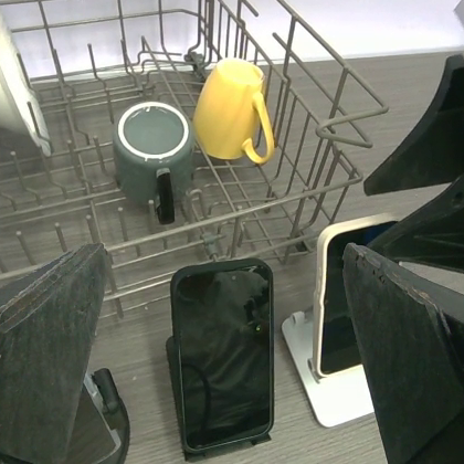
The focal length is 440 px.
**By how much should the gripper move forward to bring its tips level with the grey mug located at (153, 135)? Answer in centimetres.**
24.8 cm forward.

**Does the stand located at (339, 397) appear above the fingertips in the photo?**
No.

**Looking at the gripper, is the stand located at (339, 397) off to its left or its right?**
Confirmed: right.

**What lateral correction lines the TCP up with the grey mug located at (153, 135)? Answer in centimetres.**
For the grey mug located at (153, 135): 7.6 cm to the left.

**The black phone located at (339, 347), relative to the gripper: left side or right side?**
Pretty sure it's right.

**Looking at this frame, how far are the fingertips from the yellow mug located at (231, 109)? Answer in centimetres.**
35.0 cm, roughly.

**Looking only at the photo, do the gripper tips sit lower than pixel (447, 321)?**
No.

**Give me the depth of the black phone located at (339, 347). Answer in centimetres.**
Approximately 36.6 cm.

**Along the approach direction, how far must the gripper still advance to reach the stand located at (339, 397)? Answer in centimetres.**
That'd be 3.7 cm.

